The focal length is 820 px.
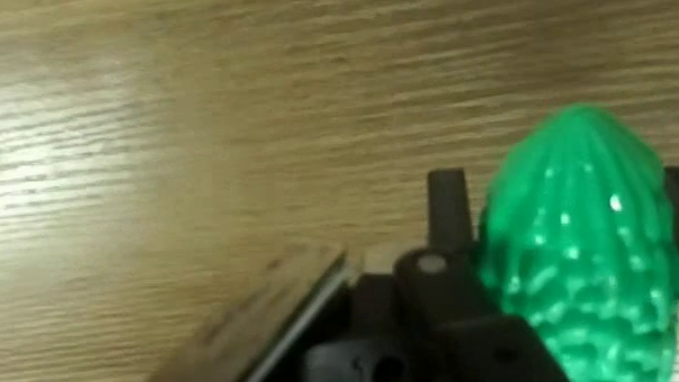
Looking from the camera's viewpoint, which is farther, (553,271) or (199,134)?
(199,134)

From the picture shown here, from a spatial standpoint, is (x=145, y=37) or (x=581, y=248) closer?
(x=581, y=248)

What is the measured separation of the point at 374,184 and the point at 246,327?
129 millimetres

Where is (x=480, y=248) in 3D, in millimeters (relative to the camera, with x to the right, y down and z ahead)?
(26, 11, 152)

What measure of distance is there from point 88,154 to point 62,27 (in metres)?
0.04

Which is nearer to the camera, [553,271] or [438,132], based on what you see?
[553,271]

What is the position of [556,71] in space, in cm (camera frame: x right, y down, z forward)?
(5.6, -3.1, 20.8)

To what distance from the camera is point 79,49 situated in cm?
24.5

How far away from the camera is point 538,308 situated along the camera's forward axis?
0.461 feet

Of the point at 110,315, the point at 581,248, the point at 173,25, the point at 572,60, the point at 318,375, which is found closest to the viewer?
the point at 318,375

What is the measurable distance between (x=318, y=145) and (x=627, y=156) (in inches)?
4.18

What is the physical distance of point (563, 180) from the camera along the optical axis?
146 millimetres

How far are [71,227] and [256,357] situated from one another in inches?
7.28

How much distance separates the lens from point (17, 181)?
0.27 meters

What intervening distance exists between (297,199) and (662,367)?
5.10 inches

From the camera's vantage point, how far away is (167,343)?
0.28 m

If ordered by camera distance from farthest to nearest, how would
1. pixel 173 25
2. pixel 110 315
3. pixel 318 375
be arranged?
pixel 110 315
pixel 173 25
pixel 318 375

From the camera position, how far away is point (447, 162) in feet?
0.75

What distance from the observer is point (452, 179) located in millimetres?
159

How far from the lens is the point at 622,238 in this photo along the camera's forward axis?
0.14 meters

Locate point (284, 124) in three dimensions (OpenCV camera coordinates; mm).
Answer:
(-15, -19, 237)

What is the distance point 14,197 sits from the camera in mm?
275
